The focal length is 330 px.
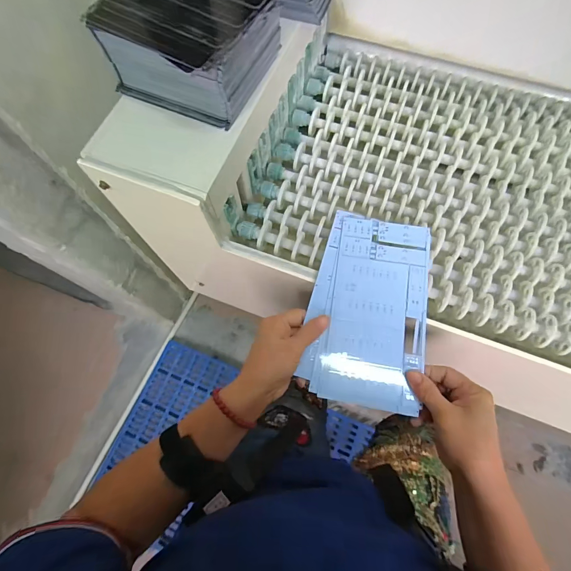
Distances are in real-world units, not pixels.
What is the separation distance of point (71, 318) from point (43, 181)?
1327 millimetres

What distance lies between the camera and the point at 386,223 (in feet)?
1.37

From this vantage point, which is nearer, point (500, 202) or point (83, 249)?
point (500, 202)

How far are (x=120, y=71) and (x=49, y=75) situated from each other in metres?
0.26

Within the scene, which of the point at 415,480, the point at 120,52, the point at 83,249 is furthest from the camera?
the point at 83,249

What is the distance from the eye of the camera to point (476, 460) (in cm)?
30.6

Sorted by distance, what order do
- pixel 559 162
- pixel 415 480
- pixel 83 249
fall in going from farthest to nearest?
pixel 83 249 → pixel 415 480 → pixel 559 162

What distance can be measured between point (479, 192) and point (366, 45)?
316mm

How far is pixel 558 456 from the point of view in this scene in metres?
1.12

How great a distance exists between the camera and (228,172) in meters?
0.37

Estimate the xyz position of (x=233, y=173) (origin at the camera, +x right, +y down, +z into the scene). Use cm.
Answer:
(-6.0, -12.9, 38.5)

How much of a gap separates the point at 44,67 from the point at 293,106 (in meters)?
0.38

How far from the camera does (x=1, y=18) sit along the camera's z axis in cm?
44.0

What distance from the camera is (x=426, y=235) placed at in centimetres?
41.0

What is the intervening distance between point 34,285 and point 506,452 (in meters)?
2.14

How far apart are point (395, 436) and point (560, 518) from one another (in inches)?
37.35

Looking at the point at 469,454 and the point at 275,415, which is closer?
the point at 469,454

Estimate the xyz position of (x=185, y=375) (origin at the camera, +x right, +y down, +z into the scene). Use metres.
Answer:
(-0.379, 0.340, 1.261)

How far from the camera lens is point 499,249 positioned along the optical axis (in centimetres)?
42.0

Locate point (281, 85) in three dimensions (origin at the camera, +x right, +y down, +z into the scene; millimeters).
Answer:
(-5, -264, 439)

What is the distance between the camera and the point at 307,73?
52.5 centimetres

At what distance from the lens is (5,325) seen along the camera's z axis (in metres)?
1.60
